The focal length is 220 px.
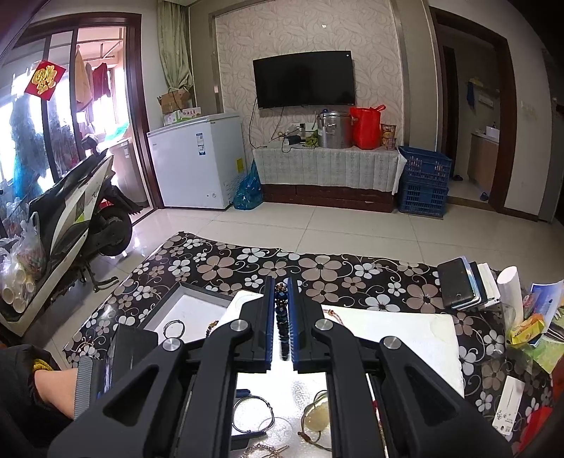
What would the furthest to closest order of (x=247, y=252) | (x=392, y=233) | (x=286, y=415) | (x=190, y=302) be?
1. (x=392, y=233)
2. (x=247, y=252)
3. (x=190, y=302)
4. (x=286, y=415)

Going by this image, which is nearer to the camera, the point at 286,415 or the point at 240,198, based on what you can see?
the point at 286,415

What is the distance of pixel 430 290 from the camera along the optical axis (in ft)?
1.26

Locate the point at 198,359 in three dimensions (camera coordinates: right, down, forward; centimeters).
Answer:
(-2.9, 4.6, 6.4)

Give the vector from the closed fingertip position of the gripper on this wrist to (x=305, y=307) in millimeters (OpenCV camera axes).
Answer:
(10, -3, -39)

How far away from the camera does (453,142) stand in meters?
2.07

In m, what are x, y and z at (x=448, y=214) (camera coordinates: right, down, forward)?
(1.516, -0.156, 1.499)

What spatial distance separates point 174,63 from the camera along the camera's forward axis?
1568 millimetres

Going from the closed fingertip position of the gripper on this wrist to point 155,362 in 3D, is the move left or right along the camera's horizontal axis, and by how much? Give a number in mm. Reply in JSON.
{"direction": "left", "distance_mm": 42}

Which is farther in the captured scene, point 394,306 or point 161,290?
point 161,290

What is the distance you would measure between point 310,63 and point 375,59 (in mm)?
578

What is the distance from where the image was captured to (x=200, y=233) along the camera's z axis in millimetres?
1575

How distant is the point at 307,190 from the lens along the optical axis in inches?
68.22

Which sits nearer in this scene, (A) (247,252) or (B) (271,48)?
(A) (247,252)

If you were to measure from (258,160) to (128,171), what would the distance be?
5.153ft

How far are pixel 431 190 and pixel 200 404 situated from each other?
185.8 cm

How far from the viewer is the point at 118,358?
8.2 centimetres

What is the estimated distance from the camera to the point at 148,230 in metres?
1.73

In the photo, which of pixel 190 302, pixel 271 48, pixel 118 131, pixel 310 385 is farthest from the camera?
pixel 118 131

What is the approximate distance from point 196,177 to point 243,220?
583 millimetres

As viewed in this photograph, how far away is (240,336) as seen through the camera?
0.07m

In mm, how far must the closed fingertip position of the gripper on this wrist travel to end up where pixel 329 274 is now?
373

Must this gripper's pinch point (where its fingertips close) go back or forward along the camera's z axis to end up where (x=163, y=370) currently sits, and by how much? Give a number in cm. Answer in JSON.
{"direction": "back", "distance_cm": 7.8}

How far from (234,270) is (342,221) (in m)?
1.17

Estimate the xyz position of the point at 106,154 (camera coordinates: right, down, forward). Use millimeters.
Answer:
(-1152, -516, 1038)

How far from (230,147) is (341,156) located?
3.157 feet

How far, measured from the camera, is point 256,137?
6.649 feet
